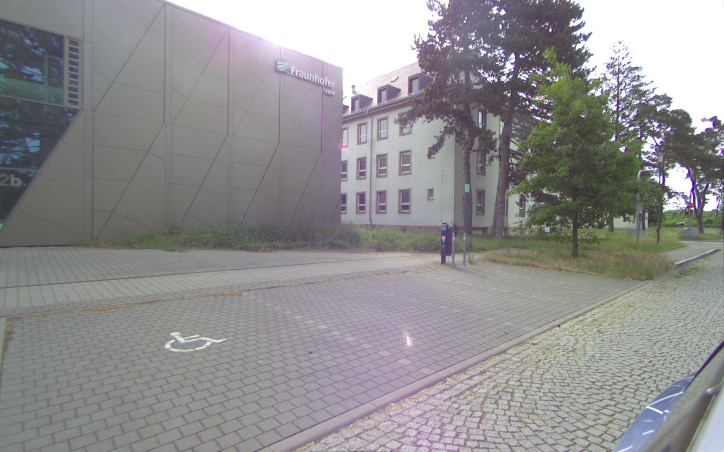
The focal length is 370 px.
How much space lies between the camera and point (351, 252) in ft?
48.8

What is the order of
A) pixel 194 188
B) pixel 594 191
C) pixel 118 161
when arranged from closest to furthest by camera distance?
pixel 594 191, pixel 118 161, pixel 194 188

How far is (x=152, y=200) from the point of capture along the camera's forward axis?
15.5 metres

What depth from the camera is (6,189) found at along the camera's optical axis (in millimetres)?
12592

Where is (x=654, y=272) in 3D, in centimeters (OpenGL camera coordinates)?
(904, -148, -1140)

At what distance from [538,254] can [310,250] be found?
9439mm

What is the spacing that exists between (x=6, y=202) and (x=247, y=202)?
8588mm

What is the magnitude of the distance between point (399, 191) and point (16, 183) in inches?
1056

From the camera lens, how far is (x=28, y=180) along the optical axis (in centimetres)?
1293

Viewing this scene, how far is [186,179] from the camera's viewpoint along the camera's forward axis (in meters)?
16.4

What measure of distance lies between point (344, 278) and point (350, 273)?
0.76 metres

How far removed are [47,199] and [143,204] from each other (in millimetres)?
3003

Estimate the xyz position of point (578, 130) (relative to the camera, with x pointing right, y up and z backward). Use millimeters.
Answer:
(7978, 3156, -13486)

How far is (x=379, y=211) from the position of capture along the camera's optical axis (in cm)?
3641

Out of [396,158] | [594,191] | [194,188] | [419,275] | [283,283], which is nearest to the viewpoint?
[283,283]

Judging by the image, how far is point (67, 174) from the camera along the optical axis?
13.6m

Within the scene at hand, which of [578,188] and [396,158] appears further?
[396,158]

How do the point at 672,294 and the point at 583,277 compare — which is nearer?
the point at 672,294

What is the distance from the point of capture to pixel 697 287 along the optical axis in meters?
9.16

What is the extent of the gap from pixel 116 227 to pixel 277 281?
8.96m

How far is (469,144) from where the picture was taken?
25919 mm

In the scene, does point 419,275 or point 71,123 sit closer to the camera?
point 419,275

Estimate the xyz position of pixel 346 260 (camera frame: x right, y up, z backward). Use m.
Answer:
(-0.37, -1.25, -12.67)
